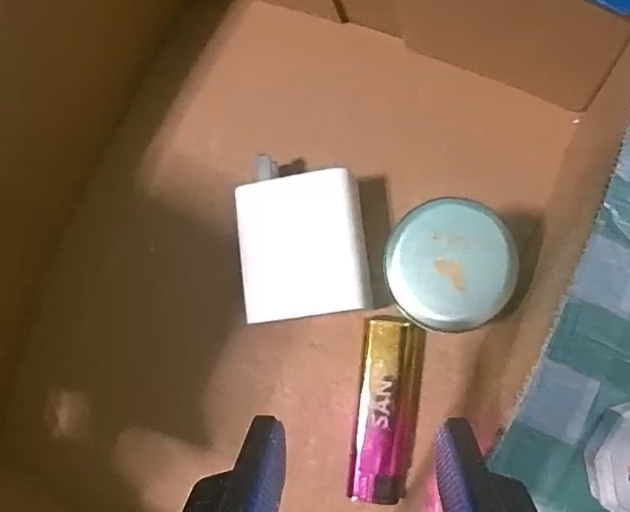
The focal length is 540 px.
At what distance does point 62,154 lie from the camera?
0.816 feet

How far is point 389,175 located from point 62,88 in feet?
0.53

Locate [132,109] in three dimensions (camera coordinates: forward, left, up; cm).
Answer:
(27.8, 10.1, 8.2)

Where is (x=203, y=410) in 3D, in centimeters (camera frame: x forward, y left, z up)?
(24.4, 5.4, -7.2)

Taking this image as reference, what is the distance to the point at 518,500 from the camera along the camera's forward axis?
0.08m

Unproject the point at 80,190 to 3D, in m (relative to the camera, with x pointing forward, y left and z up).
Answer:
(0.272, 0.128, 0.037)

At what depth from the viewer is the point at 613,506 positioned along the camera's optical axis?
0.18 metres

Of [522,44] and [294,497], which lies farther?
[294,497]

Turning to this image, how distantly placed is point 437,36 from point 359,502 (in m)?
0.21

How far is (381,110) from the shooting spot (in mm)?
245

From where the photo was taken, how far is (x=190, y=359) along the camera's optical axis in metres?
0.25

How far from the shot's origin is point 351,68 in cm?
25.2

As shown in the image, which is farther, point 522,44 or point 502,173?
point 502,173

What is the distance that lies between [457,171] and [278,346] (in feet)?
0.37

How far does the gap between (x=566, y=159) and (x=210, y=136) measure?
0.559 ft

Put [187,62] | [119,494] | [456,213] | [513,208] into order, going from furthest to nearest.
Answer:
[187,62], [119,494], [513,208], [456,213]

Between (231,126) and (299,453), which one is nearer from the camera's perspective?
(299,453)

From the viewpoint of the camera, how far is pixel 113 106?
26.7 cm

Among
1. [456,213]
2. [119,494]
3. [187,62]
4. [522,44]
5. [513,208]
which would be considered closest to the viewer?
[456,213]

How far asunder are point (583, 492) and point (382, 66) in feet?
0.72

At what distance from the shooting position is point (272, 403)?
9.33 inches

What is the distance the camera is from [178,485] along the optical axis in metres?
0.24

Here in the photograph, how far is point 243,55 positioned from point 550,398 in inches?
8.86
